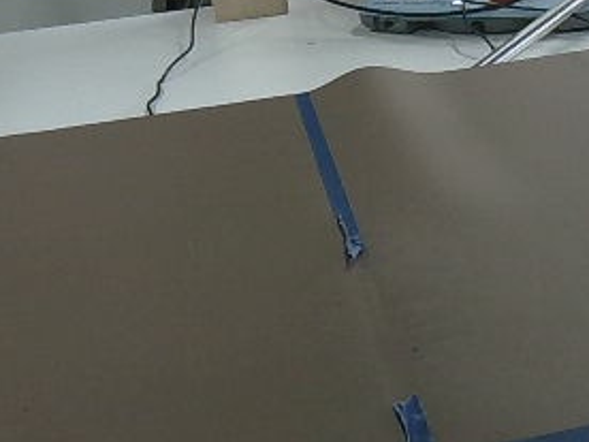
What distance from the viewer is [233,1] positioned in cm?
124.9

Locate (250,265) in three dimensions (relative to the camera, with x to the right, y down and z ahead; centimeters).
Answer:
(-2.1, 2.2, 48.7)

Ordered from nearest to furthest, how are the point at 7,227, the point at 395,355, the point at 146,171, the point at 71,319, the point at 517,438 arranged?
the point at 517,438 → the point at 395,355 → the point at 71,319 → the point at 7,227 → the point at 146,171

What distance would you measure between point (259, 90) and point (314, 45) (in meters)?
0.14

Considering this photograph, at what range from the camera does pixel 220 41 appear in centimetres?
118.2

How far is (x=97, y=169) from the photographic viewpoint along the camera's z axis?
2.031ft

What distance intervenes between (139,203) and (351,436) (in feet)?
0.81

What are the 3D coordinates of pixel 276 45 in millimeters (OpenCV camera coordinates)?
(-20, -200, 1147)

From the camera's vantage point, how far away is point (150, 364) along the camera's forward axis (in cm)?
42.5

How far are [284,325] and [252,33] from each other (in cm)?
82.2

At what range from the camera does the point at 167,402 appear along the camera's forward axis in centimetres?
39.9

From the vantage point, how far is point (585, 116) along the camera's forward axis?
59.2 centimetres

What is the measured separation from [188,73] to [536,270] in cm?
70.7

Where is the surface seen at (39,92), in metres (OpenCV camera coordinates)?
(-0.268, -0.136, 1.100)

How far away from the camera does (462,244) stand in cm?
47.5

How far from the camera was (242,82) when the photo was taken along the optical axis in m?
1.05

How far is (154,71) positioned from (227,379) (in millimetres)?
755

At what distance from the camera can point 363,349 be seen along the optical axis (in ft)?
1.35

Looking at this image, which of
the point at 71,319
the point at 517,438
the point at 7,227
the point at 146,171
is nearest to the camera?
the point at 517,438

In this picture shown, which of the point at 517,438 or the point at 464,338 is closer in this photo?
the point at 517,438

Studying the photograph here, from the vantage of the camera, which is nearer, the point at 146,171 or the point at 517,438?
the point at 517,438

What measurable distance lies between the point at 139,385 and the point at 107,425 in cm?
2.6

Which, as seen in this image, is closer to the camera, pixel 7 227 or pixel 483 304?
pixel 483 304
